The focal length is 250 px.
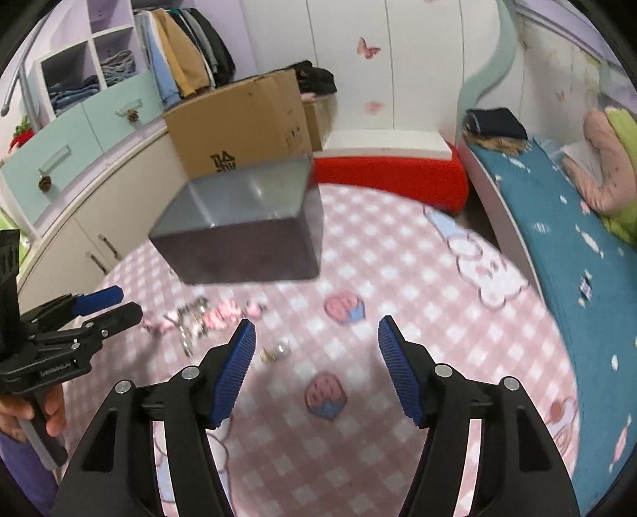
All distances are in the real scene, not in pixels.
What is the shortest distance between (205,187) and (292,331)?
0.527 feet

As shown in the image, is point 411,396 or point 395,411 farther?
point 395,411

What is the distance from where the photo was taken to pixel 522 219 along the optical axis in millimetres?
579

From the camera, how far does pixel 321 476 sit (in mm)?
106

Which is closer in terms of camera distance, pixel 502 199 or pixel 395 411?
pixel 395 411

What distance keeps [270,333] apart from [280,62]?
1.468m

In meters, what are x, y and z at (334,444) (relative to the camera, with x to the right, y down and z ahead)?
(0.012, 0.108, 0.119)

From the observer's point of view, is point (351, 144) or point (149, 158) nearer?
point (149, 158)

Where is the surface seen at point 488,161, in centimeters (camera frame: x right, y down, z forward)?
(77.3, -45.9, 81.7)

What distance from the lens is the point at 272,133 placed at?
697mm

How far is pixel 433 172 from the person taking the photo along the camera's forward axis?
1.023 metres

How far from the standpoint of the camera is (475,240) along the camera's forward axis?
200mm

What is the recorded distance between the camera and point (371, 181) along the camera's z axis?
1150 millimetres

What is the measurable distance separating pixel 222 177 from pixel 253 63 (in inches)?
52.47

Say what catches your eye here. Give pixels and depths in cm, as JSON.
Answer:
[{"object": "small earring", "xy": [275, 352], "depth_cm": 16.8}]

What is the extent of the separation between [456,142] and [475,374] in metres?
1.483

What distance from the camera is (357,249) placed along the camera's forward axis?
0.219 m

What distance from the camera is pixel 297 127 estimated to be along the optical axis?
0.849 meters
